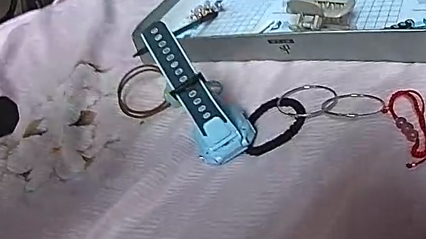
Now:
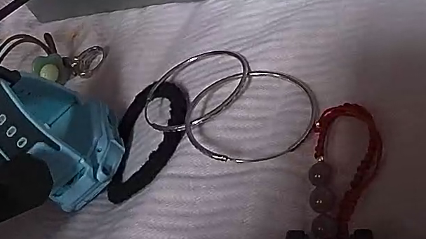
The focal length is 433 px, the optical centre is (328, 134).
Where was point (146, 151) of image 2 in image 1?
[280, 128]
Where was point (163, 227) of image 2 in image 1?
[305, 156]
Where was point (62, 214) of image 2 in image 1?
[224, 160]
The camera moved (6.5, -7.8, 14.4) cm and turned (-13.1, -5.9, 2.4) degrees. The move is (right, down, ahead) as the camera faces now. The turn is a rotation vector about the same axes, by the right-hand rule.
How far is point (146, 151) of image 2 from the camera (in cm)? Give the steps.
Match in image 1: (280, 128)
Lens distortion: too large to triangulate
Depth by eye ≈ 15.2 cm
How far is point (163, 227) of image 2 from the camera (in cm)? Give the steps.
Match in image 1: (305, 156)
Lens distortion: too large to triangulate
Depth by eye ≈ 12.8 cm
